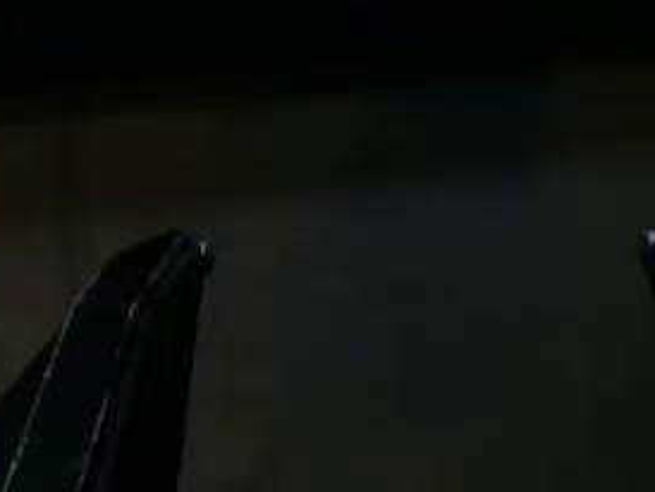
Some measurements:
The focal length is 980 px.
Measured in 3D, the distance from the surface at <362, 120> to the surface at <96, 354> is 266 millimeters.
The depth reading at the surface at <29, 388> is 81 millimeters.
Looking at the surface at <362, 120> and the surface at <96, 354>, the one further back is the surface at <362, 120>.
